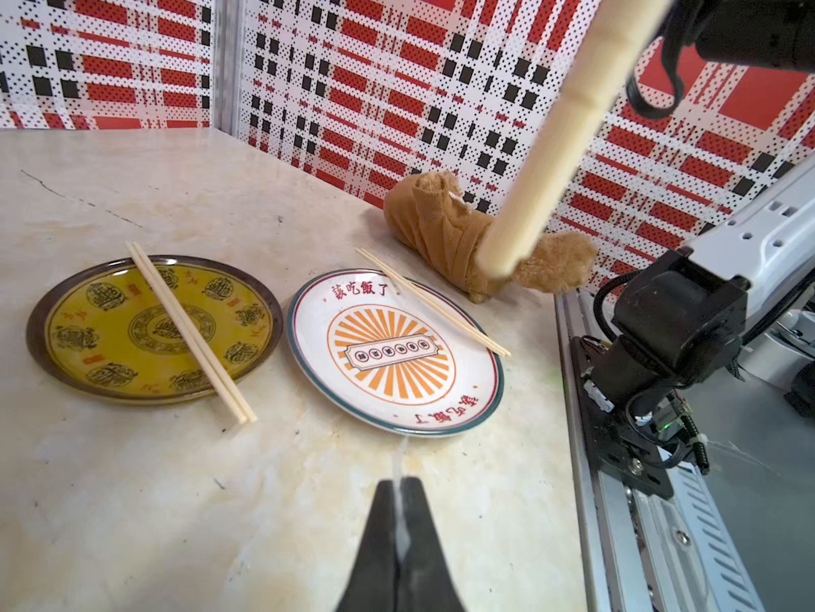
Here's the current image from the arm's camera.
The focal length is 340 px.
### What lateral offset do the fingertips have to make up to be aligned with the yellow plate located at (104,338)? [mm] Answer in JSON. Count right as positive.
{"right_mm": -199}

### Robot, how far forward along the approach axis is the yellow plate located at (104,338) from your fingertips? [mm] Answer in JSON.
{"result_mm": 136}

### Am I, at my fingertips, closer than 470 millimeters to the white plate located at (386,358)? Answer in JSON.
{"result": true}

